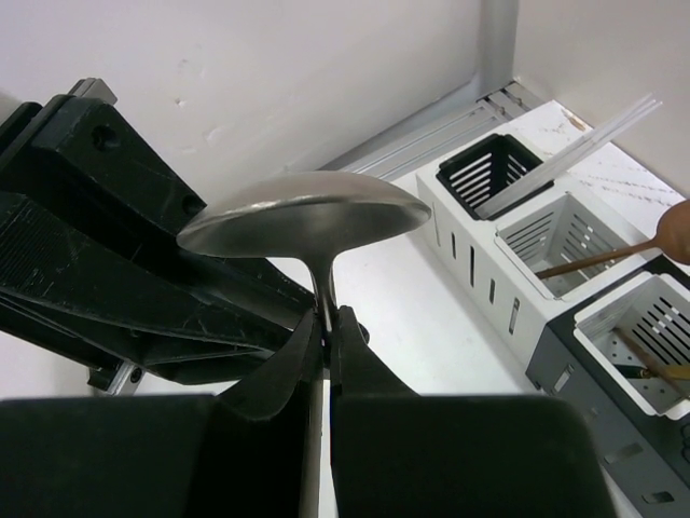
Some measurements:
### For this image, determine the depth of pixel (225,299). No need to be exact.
15cm

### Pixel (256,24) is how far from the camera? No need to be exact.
50cm

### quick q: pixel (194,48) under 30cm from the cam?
no

